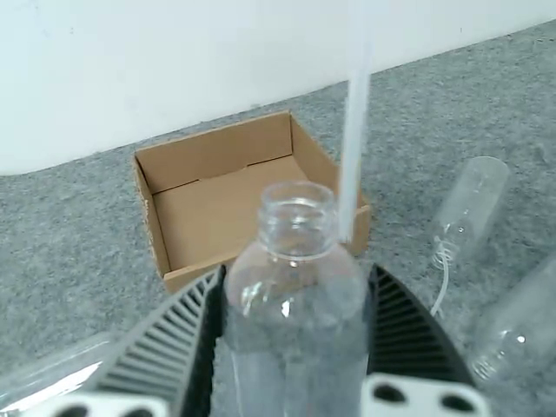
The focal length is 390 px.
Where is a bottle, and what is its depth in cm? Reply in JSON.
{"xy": [296, 332], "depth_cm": 10.4}
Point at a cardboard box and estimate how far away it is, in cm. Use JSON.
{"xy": [201, 182], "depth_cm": 49.0}
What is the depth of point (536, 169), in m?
0.457
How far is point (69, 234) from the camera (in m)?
0.439
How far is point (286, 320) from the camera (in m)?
0.104
